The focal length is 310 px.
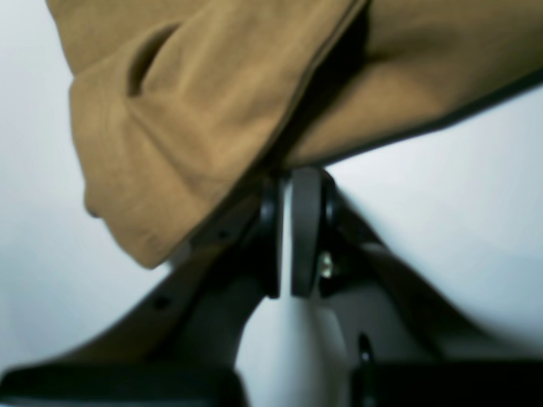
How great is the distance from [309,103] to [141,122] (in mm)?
75

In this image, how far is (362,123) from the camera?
10.3cm

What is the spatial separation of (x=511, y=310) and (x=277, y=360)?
0.312 ft

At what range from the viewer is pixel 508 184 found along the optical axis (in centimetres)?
9.2

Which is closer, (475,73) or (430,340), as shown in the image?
(430,340)

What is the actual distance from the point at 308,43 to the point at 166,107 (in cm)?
6.8

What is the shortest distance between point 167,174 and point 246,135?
0.147ft

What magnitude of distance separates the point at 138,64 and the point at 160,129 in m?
0.033

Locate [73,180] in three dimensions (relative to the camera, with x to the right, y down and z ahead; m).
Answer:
(-0.121, -0.014, 0.199)

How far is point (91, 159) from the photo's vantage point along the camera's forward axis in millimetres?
155

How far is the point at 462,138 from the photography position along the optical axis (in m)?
0.096

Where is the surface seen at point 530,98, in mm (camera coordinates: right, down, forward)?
(79, -32, 87)

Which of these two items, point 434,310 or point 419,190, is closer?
point 434,310

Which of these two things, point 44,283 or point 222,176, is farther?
point 44,283

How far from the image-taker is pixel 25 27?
0.208 meters

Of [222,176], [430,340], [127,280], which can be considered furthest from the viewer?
[127,280]

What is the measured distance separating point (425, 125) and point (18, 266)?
29.1cm

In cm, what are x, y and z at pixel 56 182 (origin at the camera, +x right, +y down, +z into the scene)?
(-13.8, -1.3, 20.8)

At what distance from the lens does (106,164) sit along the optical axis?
0.492ft

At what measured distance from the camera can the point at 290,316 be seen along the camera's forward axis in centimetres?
13.2

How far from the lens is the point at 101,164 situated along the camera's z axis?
0.497 feet

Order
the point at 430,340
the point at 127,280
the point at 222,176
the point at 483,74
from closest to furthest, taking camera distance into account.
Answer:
the point at 430,340, the point at 483,74, the point at 222,176, the point at 127,280

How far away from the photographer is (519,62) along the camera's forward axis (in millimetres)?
80
